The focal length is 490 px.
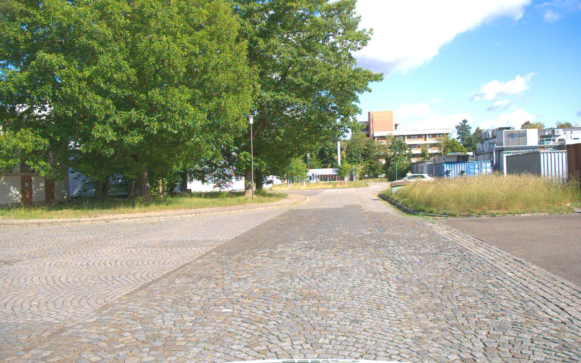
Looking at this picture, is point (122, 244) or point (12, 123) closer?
point (122, 244)

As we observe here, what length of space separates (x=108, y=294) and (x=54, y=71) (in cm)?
2004

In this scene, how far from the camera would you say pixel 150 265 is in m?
9.07

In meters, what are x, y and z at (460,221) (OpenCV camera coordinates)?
(5.34, 1.34, 15.80)

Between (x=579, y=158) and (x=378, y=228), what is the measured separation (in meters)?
13.9

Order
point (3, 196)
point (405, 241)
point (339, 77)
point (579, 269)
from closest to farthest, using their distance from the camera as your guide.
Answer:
point (579, 269), point (405, 241), point (3, 196), point (339, 77)

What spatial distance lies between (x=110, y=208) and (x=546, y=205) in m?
20.0

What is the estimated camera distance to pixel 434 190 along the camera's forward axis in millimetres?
20916

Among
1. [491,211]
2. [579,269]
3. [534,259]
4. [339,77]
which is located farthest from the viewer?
[339,77]

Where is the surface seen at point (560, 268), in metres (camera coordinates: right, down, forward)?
(4.21, 1.36, 7.75)

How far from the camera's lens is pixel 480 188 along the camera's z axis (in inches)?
784

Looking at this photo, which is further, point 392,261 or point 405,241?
point 405,241

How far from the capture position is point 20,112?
24.9 metres

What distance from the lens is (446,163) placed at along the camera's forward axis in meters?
50.7

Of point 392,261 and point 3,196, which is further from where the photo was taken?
point 3,196

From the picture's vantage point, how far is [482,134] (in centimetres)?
5981

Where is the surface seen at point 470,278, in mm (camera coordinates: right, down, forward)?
(2580, 1403, 7212)

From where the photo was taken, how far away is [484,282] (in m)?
6.88

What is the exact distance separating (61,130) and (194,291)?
1738 cm

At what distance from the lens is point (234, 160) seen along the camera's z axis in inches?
1526

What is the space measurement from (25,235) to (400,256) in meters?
12.9

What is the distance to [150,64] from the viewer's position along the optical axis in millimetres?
20423

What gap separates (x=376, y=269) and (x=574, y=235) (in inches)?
236
